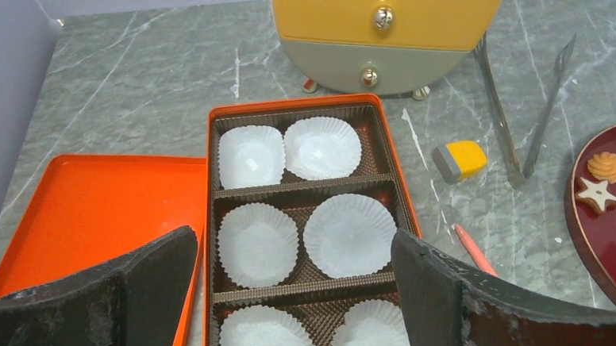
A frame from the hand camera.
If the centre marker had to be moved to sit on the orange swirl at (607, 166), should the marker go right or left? Right
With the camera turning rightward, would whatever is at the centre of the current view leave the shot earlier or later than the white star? Earlier
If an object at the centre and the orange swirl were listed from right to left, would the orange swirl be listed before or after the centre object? Before
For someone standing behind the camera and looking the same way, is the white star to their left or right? Right
